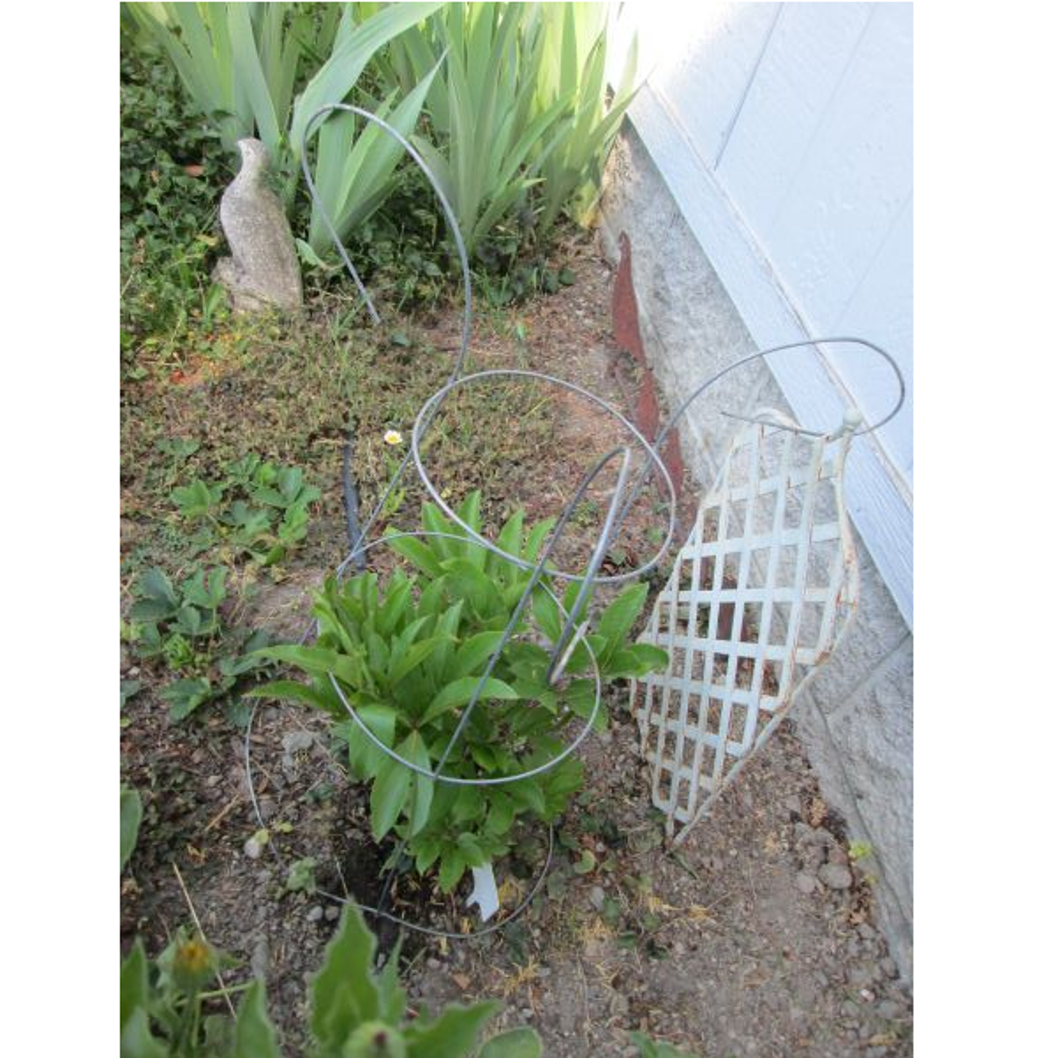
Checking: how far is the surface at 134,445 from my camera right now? It's about 166 cm away.
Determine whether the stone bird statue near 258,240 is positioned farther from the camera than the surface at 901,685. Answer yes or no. Yes.
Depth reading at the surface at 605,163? Its depth is about 206 cm.
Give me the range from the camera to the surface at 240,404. 174 cm, roughly.
